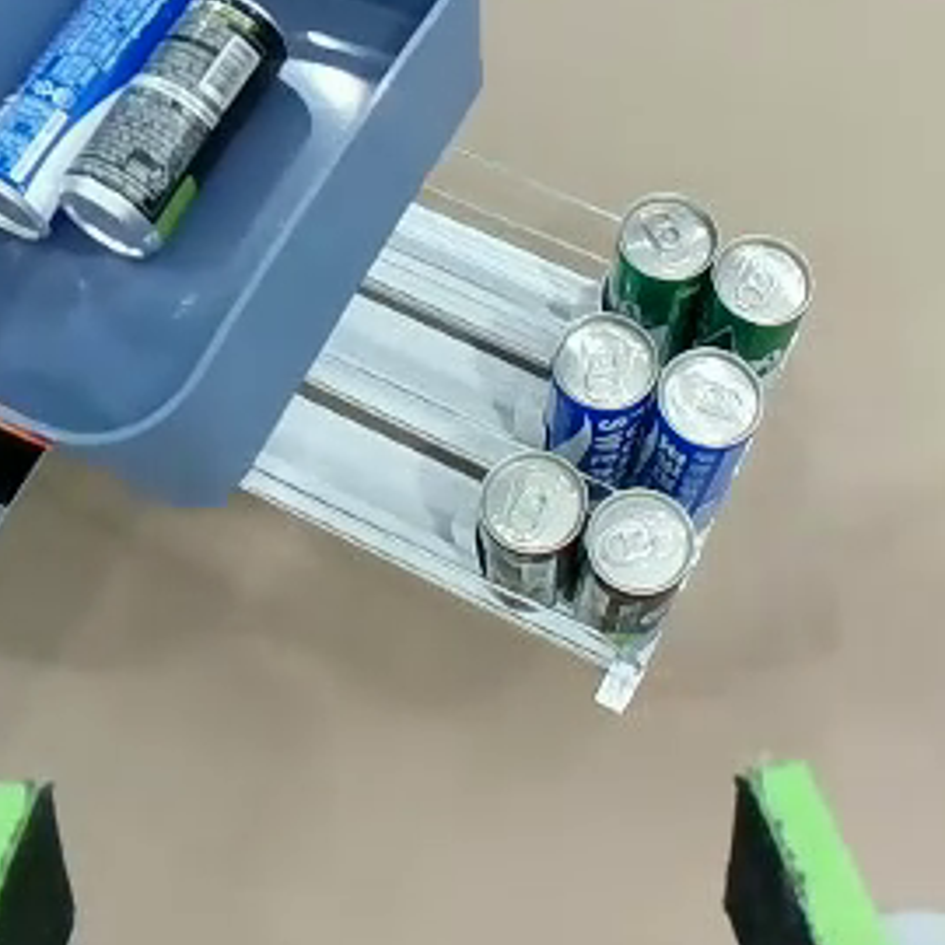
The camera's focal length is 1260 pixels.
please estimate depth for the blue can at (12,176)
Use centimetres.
about 54.0 cm
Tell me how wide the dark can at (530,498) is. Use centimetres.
about 4.7 cm
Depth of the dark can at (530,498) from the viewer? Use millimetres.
about 589 mm
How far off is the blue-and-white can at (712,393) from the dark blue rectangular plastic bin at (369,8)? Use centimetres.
about 25.9 cm
